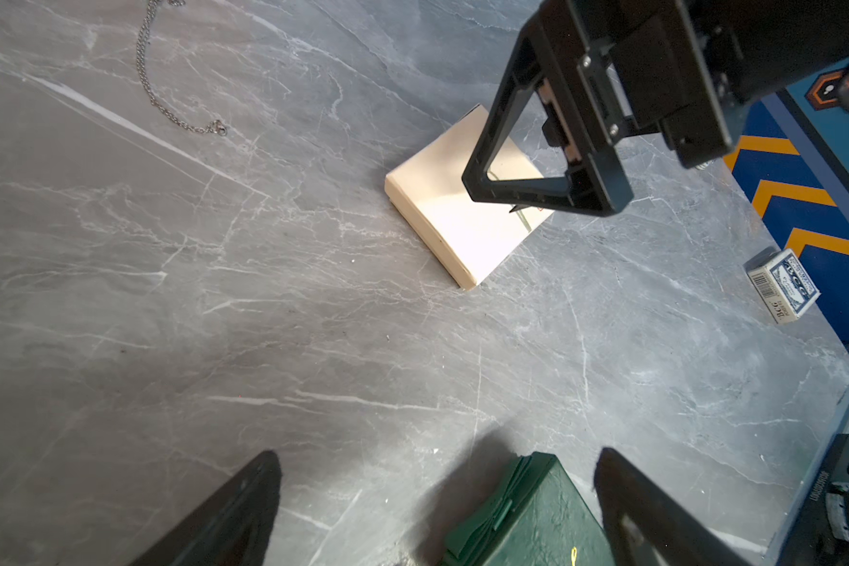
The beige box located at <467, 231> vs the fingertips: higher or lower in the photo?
Higher

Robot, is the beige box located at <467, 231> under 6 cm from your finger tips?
No

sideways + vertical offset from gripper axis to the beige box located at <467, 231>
Right: 1.7 cm, up: 2.1 cm

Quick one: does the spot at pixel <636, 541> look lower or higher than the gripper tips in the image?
Lower

